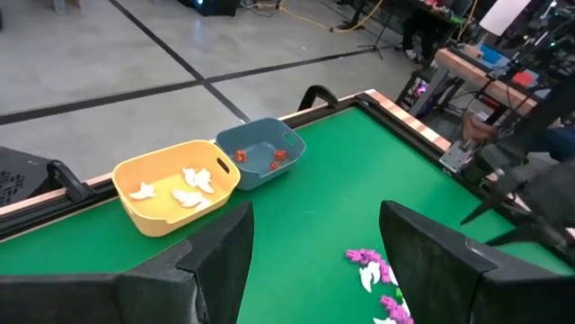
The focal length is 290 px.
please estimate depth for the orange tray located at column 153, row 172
41.2 centimetres
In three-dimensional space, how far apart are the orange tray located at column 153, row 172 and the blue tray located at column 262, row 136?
21.5 centimetres
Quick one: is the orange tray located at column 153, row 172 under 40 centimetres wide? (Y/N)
Y
